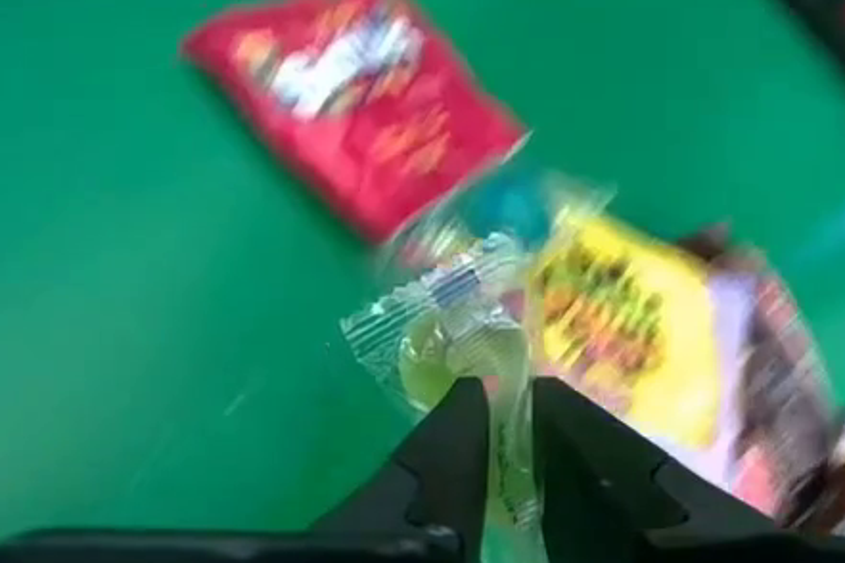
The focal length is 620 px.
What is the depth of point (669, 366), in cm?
16.7
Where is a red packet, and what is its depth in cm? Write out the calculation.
Location: (338, 69)
Endpoints: (274, 0), (448, 192)
Apparent size = √((448 − 274)² + (192 − 0)²) = 259 px
Actual size ≈ 7.2 cm
Distance = focal length × actual size ÷ apparent size = 620 × 7.2 ÷ 259 = 17.2 cm
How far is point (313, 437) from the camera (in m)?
0.131
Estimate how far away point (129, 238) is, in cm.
12.8
